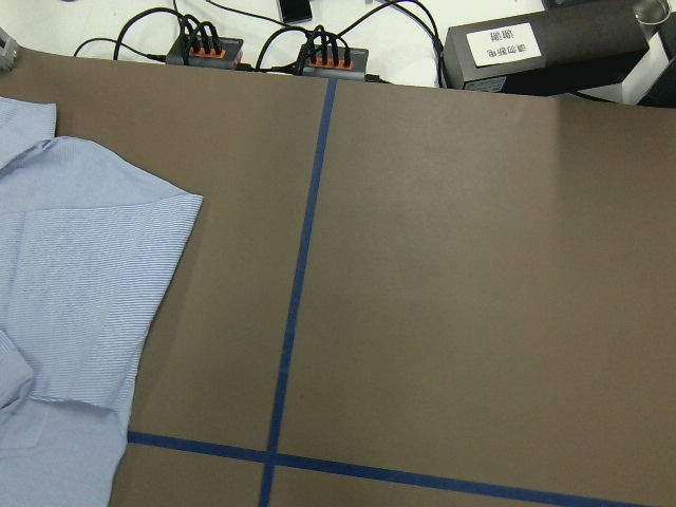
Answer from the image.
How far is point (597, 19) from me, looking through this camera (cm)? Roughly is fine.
59
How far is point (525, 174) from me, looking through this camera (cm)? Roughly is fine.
50
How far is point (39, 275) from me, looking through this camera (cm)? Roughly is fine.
50
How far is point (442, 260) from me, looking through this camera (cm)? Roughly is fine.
48
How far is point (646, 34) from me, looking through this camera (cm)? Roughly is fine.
64
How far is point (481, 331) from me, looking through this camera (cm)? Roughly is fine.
46
